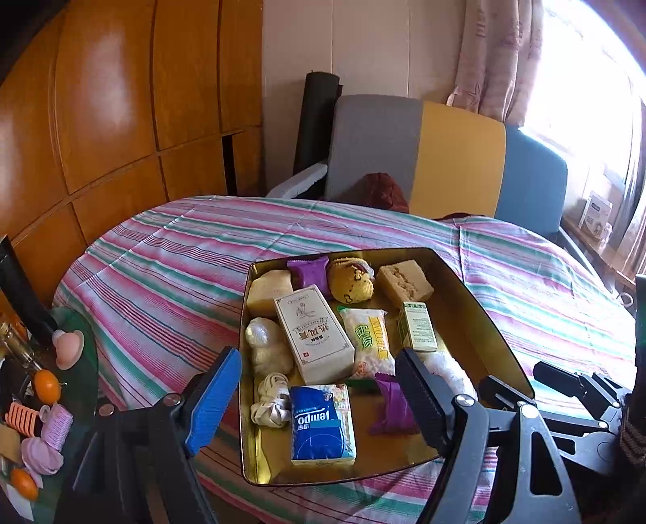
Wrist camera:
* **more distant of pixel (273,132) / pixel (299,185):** pixel (273,132)
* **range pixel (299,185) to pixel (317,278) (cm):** 60
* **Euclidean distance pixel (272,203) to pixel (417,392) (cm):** 61
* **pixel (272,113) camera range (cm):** 120
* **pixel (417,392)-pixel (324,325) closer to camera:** pixel (417,392)
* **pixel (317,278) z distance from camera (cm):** 32
